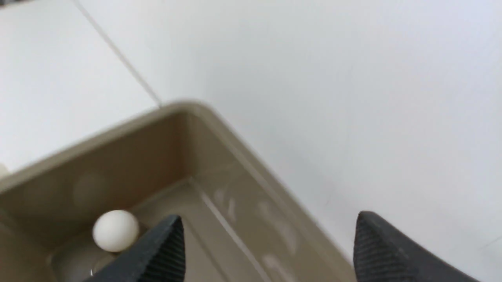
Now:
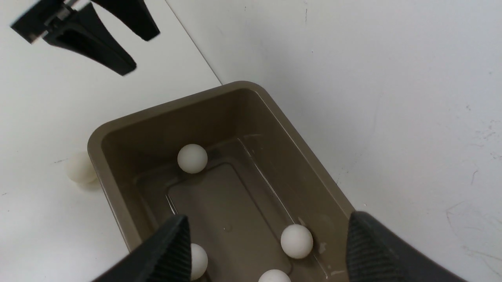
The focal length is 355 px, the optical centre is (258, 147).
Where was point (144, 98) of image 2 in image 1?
[65, 148]
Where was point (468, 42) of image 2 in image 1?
out of view
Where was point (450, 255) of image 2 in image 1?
out of view
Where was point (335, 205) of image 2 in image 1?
[321, 256]
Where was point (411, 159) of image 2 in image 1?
[418, 173]
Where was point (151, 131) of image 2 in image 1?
[54, 189]
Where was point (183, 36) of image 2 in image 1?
[117, 68]
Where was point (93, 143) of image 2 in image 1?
out of view
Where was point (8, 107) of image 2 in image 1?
out of view
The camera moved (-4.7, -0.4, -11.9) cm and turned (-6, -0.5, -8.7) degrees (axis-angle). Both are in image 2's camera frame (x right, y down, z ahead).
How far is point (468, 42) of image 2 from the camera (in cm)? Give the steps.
In image 1: out of view, so can't triangulate
Depth ≈ 22.8 cm
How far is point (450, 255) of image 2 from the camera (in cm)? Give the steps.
In image 1: out of view, so can't triangulate
Depth ≈ 31.0 cm
